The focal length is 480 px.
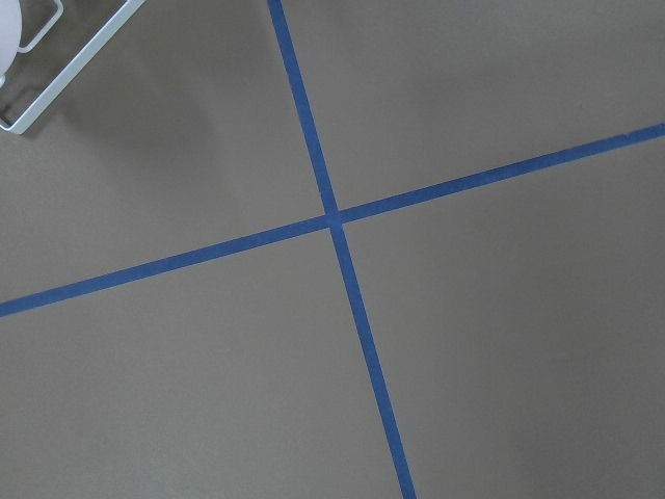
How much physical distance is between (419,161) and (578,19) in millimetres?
165

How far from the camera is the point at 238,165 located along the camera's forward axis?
36.1cm

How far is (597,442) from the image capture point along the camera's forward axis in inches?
14.92

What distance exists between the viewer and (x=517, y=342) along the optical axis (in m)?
0.374

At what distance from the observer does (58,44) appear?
35.3 centimetres

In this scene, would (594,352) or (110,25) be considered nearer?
(110,25)

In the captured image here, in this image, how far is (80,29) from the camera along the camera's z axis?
1.158 feet

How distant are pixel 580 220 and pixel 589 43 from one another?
0.137 meters

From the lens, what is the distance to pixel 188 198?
1.183 ft

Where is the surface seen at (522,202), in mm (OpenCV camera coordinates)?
(145, -38, 371)

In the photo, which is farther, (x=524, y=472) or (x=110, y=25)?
(x=524, y=472)

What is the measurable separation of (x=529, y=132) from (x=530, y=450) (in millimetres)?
247

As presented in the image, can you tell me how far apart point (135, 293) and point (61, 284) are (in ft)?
0.179

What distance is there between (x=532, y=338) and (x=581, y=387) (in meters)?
0.055

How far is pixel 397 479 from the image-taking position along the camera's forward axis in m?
0.373

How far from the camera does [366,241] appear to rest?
0.367 m

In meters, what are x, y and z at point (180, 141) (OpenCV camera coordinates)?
(-0.113, -0.082, 0.359)

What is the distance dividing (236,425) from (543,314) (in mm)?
251

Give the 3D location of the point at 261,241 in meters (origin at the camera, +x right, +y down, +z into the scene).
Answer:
(-0.054, -0.008, 0.364)

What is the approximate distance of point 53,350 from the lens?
36.0 cm
